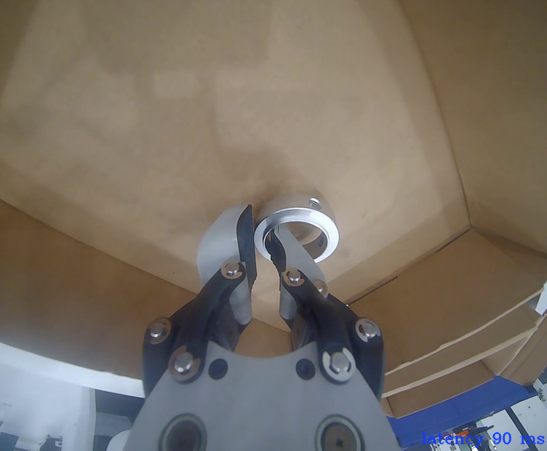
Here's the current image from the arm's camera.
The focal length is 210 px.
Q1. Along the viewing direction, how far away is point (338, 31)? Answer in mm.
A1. 83 mm.

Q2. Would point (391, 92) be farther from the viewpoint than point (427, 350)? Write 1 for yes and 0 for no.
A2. 0

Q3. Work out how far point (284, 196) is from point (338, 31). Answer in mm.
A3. 79 mm.

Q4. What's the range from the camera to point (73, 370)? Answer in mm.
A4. 92 mm.

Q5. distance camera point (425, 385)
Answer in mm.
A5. 414 mm.

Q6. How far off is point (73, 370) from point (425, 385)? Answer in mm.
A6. 591 mm.

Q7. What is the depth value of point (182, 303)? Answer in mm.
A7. 149 mm.

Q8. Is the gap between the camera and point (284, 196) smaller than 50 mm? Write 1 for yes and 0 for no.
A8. 0

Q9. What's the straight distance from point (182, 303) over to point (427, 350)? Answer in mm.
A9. 185 mm.

